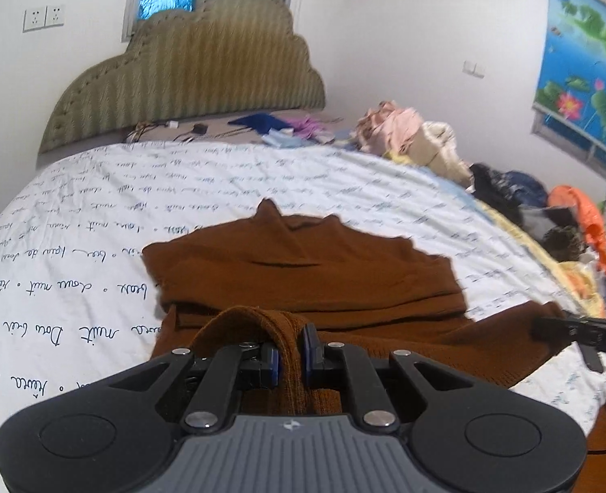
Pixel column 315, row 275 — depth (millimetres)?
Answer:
388 mm
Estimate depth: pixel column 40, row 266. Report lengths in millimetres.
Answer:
271 mm
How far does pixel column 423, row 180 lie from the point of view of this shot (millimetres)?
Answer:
776 mm
